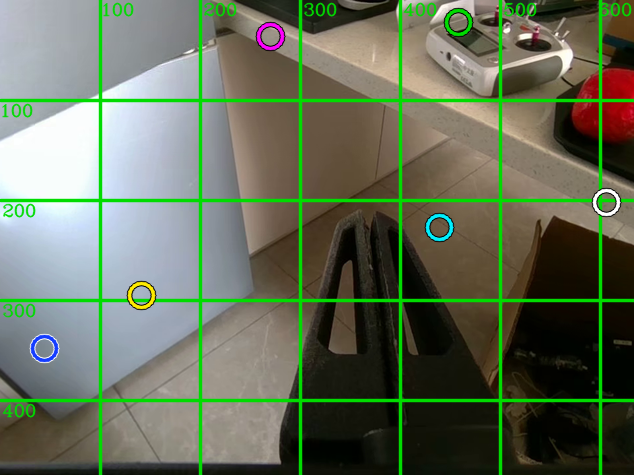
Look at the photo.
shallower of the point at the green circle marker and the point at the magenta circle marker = The point at the green circle marker
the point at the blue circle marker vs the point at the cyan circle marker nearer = The point at the blue circle marker
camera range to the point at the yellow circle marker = 103.6cm
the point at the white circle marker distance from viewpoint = 47.0cm
